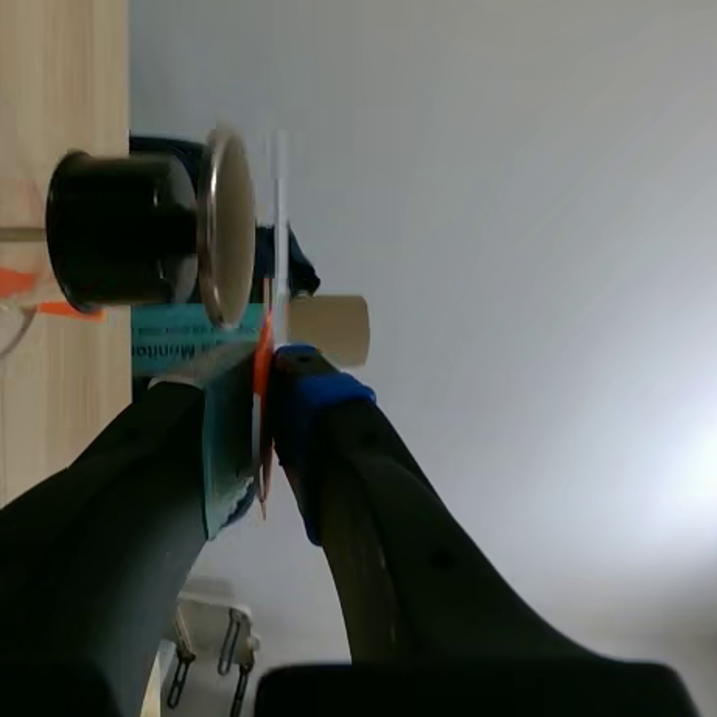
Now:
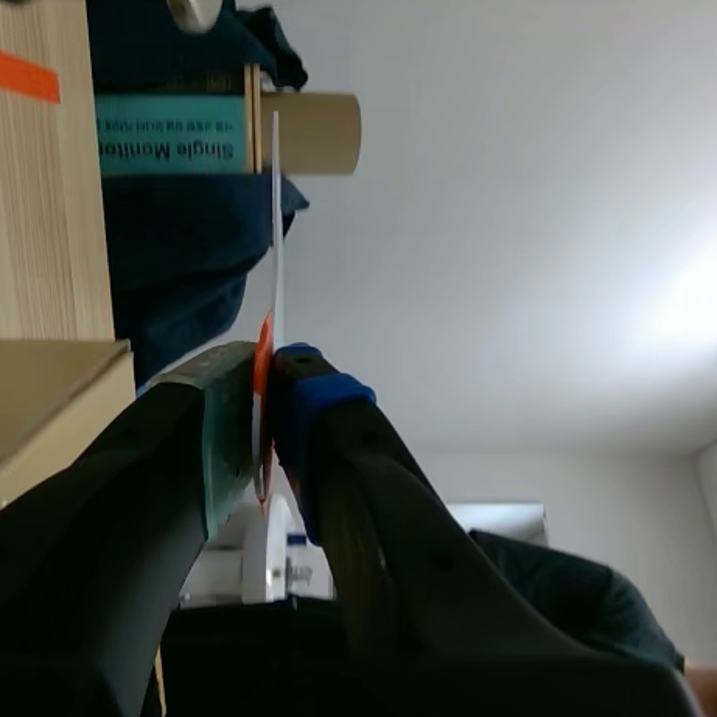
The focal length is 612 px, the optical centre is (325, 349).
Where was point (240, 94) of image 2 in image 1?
[259, 300]
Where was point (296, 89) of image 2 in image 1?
[309, 292]
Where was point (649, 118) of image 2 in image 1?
[638, 300]
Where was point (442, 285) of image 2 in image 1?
[457, 460]
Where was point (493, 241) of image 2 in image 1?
[504, 416]
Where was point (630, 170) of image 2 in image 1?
[628, 346]
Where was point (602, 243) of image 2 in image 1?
[611, 415]
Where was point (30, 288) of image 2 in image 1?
hidden
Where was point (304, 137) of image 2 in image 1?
[317, 335]
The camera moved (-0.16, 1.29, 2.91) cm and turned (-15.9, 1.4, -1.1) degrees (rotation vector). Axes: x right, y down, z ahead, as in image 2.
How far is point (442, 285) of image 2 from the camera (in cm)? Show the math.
Match in image 1: (457, 460)
Lens distortion: small
With the camera's turn undone = (457, 460) rotated by (15.9, -1.4, 1.1) degrees = (439, 291)
Parallax in y = 291 − 285 = 6 px, too small to triangulate
Estimated depth ≈ 151.5 cm
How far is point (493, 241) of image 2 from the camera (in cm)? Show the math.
Match in image 1: (504, 416)
Lens distortion: small
With the camera's turn undone = (504, 416) rotated by (15.9, -1.4, 1.1) degrees = (489, 248)
Parallax in y = 248 − 241 = 7 px, too small to triangulate
Estimated depth ≈ 135.6 cm
